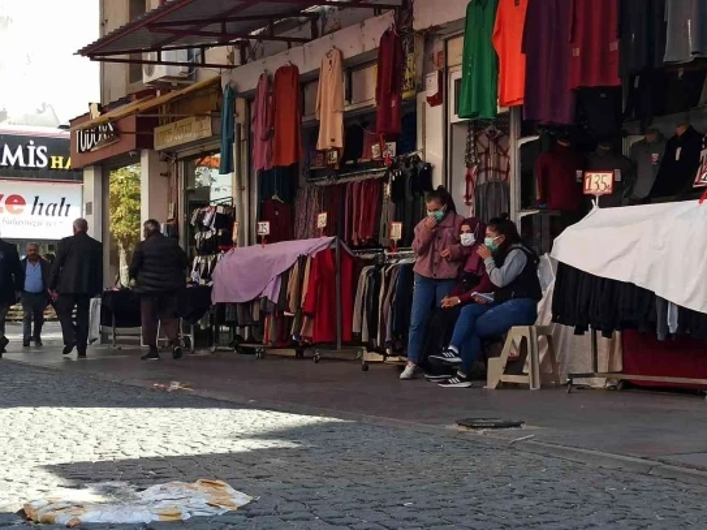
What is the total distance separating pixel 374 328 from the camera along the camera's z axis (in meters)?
15.5

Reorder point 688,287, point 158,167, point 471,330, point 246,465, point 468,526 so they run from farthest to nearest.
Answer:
1. point 158,167
2. point 471,330
3. point 688,287
4. point 246,465
5. point 468,526

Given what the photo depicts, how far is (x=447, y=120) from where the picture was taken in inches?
617

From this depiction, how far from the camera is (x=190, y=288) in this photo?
62.7 ft

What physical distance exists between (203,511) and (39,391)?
25.4 feet

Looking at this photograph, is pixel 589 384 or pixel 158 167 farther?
pixel 158 167

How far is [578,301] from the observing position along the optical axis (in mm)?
11828

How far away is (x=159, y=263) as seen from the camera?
1811 centimetres

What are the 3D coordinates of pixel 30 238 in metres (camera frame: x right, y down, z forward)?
(-11.82, -0.95, 49.01)

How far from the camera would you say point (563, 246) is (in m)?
12.1

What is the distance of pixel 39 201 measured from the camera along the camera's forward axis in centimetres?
4900

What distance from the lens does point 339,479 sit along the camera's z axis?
7113 millimetres

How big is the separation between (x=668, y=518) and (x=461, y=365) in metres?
7.00

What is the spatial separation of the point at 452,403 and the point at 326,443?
8.94 ft

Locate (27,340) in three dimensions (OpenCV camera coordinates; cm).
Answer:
(-549, 127, 2256)

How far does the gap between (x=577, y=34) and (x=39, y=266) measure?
11739mm

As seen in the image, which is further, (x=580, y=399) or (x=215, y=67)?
(x=215, y=67)

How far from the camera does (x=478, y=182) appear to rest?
1519 cm

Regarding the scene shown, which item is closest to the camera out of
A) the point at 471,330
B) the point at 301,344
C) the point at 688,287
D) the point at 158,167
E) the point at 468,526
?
the point at 468,526

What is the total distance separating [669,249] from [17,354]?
39.1 feet

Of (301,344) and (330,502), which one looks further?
(301,344)

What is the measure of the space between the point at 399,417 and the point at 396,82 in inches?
276

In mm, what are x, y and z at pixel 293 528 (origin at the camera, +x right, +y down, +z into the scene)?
(-257, 1131, 5729)
